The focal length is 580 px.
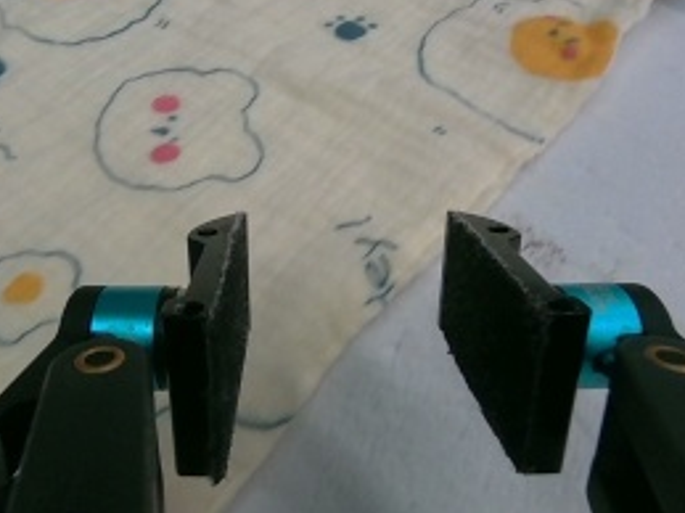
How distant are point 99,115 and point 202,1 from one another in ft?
0.212

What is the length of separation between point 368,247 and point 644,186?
8.1 centimetres

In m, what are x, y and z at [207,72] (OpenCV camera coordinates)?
(-0.045, -0.061, 0.185)

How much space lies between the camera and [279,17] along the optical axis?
0.663ft

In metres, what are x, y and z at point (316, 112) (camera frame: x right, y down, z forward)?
(-0.009, -0.045, 0.178)

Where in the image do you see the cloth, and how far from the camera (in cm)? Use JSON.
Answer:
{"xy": [122, 83], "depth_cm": 18.0}

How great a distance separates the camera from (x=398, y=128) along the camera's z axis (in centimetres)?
17.6

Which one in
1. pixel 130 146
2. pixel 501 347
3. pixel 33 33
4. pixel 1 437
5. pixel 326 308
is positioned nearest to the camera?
pixel 1 437

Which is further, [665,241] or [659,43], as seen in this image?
[659,43]

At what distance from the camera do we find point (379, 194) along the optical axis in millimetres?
162

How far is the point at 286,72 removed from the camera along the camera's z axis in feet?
0.612

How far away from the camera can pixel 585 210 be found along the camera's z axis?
16.3cm

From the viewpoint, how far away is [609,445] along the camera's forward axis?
0.248ft

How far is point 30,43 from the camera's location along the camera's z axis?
189 mm

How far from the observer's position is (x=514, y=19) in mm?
207

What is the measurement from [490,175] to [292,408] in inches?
3.42

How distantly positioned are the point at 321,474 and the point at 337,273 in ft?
0.160

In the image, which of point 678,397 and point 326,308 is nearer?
point 678,397
